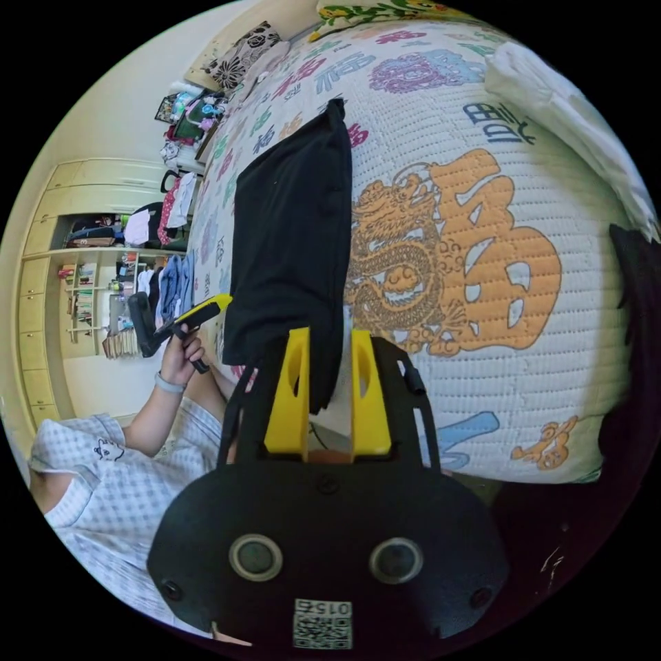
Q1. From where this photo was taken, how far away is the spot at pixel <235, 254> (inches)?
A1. 10.9 inches

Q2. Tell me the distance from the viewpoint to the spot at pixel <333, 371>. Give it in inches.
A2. 7.5 inches

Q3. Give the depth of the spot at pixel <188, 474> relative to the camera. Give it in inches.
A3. 12.0 inches

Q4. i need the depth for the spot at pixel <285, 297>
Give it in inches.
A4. 8.2 inches

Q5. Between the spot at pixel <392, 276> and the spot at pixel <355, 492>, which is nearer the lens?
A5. The spot at pixel <355, 492>

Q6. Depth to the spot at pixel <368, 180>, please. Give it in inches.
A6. 6.0 inches

